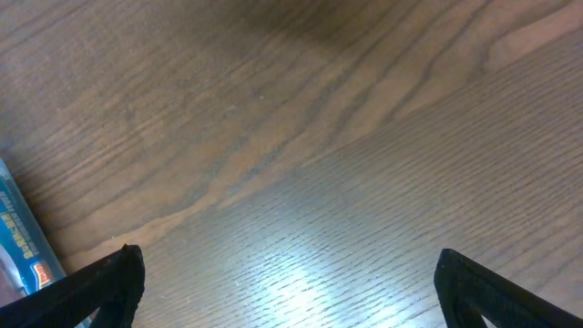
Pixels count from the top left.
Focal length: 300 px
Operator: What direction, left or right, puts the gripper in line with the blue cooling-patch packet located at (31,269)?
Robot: left
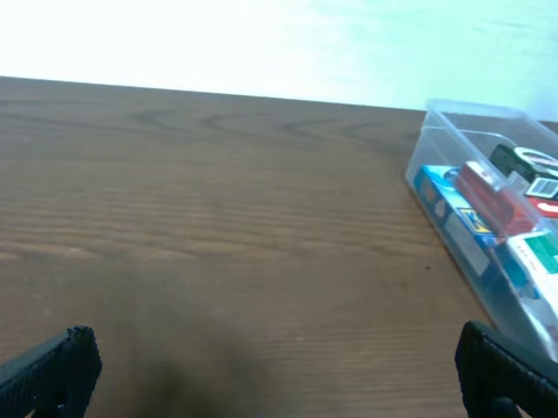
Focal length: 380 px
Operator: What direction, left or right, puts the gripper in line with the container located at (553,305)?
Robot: right
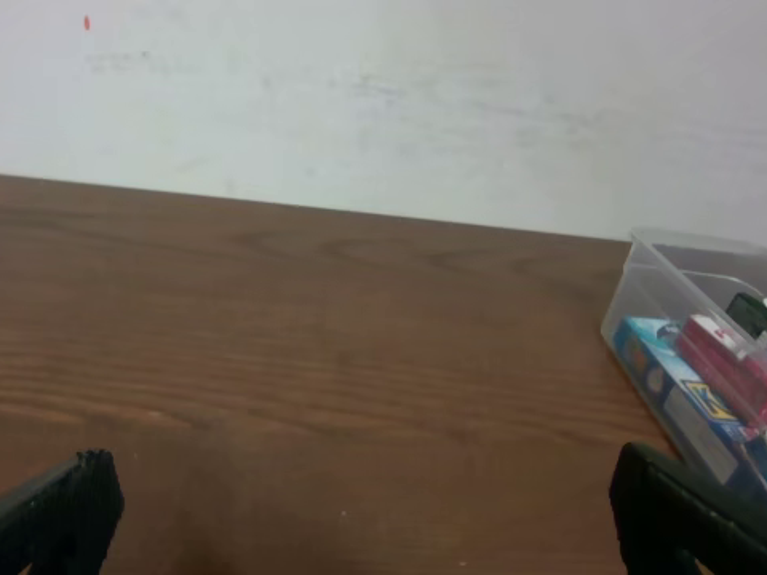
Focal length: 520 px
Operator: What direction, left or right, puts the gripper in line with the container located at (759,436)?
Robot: right
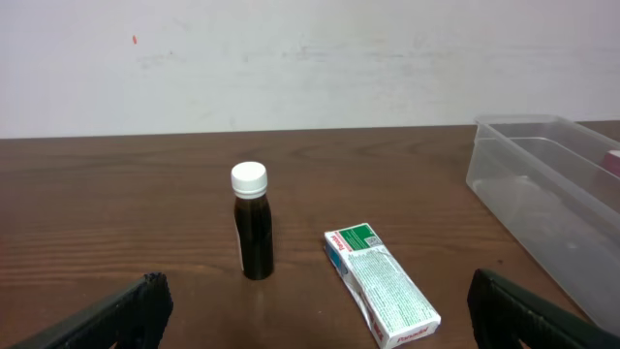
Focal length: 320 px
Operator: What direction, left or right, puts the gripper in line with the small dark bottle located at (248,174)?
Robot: left
